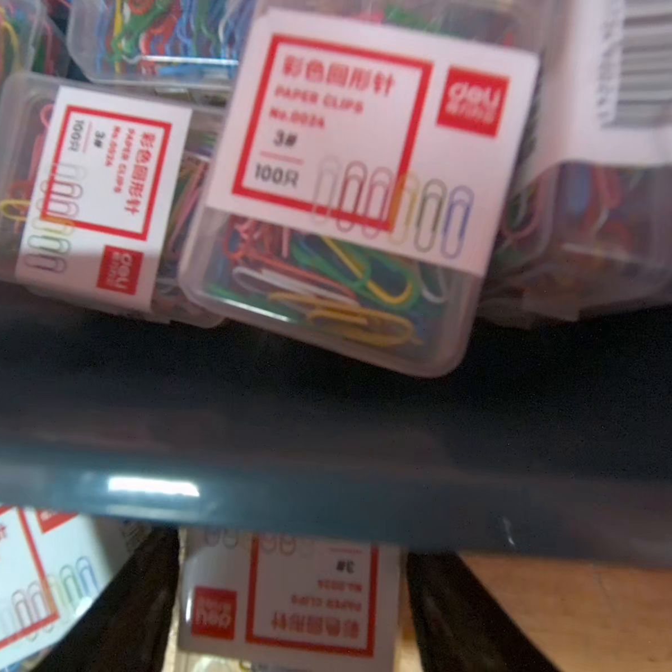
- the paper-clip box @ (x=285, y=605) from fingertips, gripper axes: Left by 0.003 m, down by 0.005 m and back by 0.011 m
